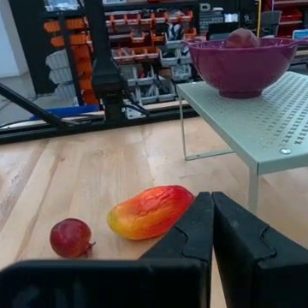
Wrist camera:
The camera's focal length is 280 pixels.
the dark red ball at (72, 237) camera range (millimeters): 346
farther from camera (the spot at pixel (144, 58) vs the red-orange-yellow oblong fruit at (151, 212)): spot at pixel (144, 58)
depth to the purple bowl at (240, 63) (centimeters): 33.0
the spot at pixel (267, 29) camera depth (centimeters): 365.7
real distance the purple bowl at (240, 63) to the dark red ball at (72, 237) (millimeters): 297
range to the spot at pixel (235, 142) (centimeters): 26.1
